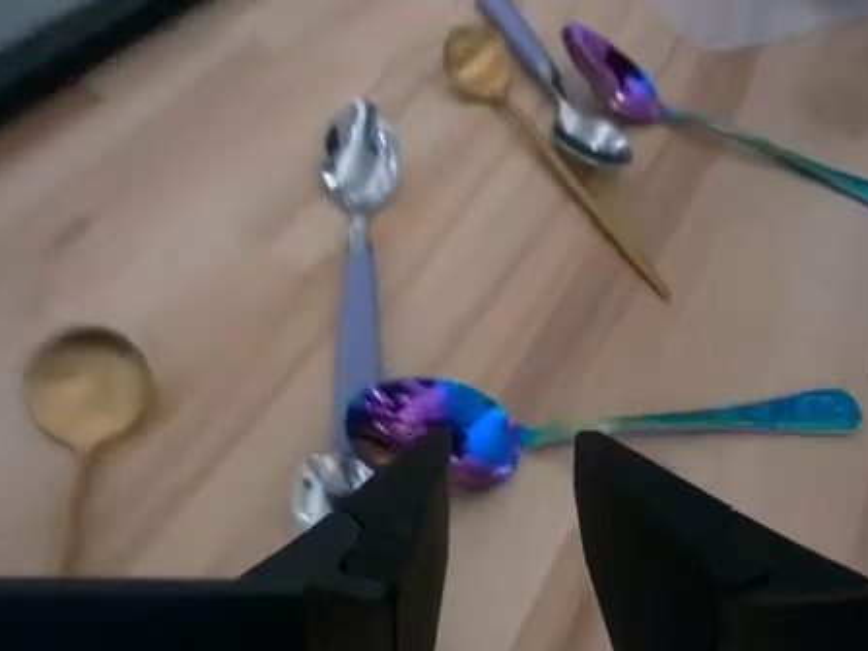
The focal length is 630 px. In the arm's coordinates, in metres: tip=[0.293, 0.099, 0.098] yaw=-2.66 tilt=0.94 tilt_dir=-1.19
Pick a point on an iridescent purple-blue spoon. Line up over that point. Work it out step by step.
Iridescent purple-blue spoon: at (620, 84)
Going straight down, the gripper lands at: (450, 598)
Gap right in the picture ≈ 0.079 m
Gap up in the picture ≈ 0.241 m
Picture right, in the arm's axes = (cos(yaw), sin(yaw)) = (cos(-2.66), sin(-2.66)) = (-0.886, -0.463)
Picture up, in the arm's axes = (-sin(yaw), cos(yaw)) = (0.463, -0.886)
Move = gap right × picture right + gap up × picture up = 0.079 × (-0.886, -0.463) + 0.241 × (0.463, -0.886) = (0.042, -0.250) m
Target = tip + move = (0.293, 0.099) + (0.042, -0.250) = (0.335, -0.151) m
Distance to move = √(0.042² + (-0.250)²) = 0.254 m
Lined up already (within 0.02 m)? 0.254 ≥ 0.02, so no
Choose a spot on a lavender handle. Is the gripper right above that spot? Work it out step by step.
Lavender handle: at (362, 290)
Going straight down, the gripper lands at: (450, 598)
Gap right in the picture ≈ -0.037 m
Gap up in the picture ≈ 0.112 m
Picture right, in the arm's axes = (cos(yaw), sin(yaw)) = (cos(-2.66), sin(-2.66)) = (-0.886, -0.463)
Picture up, in the arm's axes = (-sin(yaw), cos(yaw)) = (0.463, -0.886)
Move = gap right × picture right + gap up × picture up = -0.037 × (-0.886, -0.463) + 0.112 × (0.463, -0.886) = (0.085, -0.082) m
Target = tip + move = (0.293, 0.099) + (0.085, -0.082) = (0.378, 0.017) m
Distance to move = √(0.085² + (-0.082)²) = 0.118 m
Lined up (within 0.02 m)? 0.118 ≥ 0.02, so no
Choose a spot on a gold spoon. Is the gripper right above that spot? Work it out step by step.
Gold spoon: at (478, 59)
Going straight down, the gripper lands at: (450, 598)
Gap right in the picture ≈ 0.008 m
Gap up in the picture ≈ 0.254 m
Picture right, in the arm's axes = (cos(yaw), sin(yaw)) = (cos(-2.66), sin(-2.66)) = (-0.886, -0.463)
Picture up, in the arm's axes = (-sin(yaw), cos(yaw)) = (0.463, -0.886)
Move = gap right × picture right + gap up × picture up = 0.008 × (-0.886, -0.463) + 0.254 × (0.463, -0.886) = (0.111, -0.229) m
Target = tip + move = (0.293, 0.099) + (0.111, -0.229) = (0.404, -0.130) m
Distance to move = √(0.111² + (-0.229)²) = 0.254 m
Lined up (within 0.02 m)? 0.254 ≥ 0.02, so no
